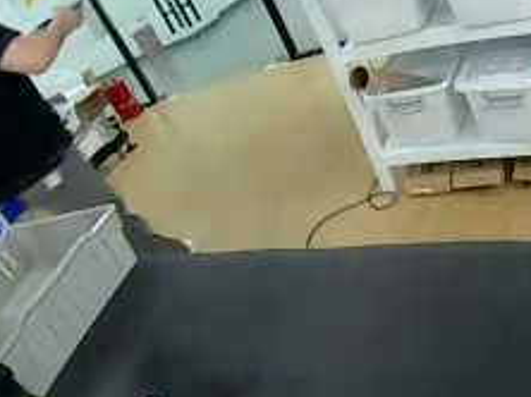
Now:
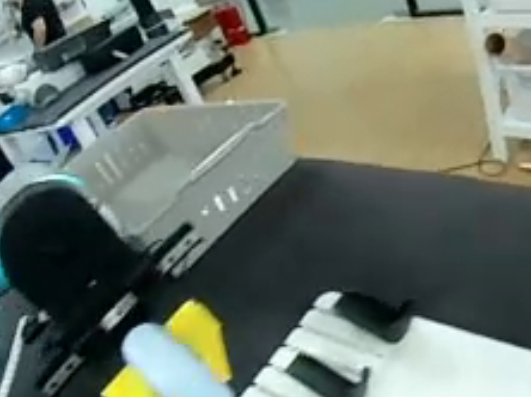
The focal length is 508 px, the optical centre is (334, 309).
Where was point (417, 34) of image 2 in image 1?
[299, 77]
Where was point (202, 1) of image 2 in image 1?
[90, 80]
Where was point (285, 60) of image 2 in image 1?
[178, 126]
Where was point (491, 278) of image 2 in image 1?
[294, 361]
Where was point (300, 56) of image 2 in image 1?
[191, 119]
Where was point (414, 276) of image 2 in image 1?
[227, 370]
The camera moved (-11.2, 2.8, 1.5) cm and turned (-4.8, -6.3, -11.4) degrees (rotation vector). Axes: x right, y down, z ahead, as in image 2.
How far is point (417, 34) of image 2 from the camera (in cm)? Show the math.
In image 1: (299, 77)
Lens distortion: too large to triangulate
Depth: about 292.0 cm
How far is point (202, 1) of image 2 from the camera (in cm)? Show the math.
In image 1: (90, 80)
Lens distortion: too large to triangulate
Depth: about 397.2 cm
